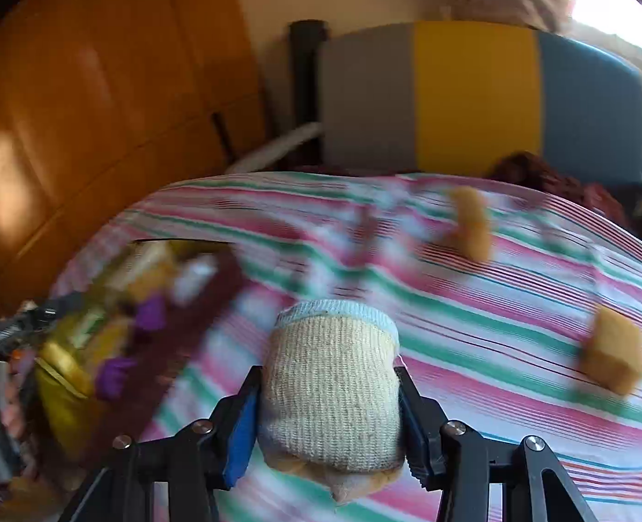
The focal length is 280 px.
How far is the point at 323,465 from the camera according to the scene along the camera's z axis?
0.245ft

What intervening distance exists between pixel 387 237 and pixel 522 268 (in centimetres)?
15.2

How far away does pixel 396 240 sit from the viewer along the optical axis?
29.0 centimetres

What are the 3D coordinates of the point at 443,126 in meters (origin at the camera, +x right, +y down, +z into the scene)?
(0.355, -0.410, 0.721)

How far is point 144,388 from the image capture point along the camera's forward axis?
0.192 meters

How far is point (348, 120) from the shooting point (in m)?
0.903

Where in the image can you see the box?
[60,362]

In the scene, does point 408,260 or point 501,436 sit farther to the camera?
point 408,260

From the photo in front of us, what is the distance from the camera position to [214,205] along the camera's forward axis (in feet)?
1.743

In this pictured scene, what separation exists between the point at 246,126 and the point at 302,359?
140.3 cm

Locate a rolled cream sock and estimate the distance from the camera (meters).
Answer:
[334, 390], 0.085 meters

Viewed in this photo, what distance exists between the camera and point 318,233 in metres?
0.335

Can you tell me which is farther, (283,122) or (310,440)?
(283,122)

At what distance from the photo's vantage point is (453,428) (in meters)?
0.068

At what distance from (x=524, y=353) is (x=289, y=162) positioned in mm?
962

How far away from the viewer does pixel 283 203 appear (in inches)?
17.50

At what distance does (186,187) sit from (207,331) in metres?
0.598

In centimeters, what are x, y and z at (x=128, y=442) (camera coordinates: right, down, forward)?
(-5.9, 5.2, 5.7)

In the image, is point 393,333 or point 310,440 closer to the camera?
point 310,440
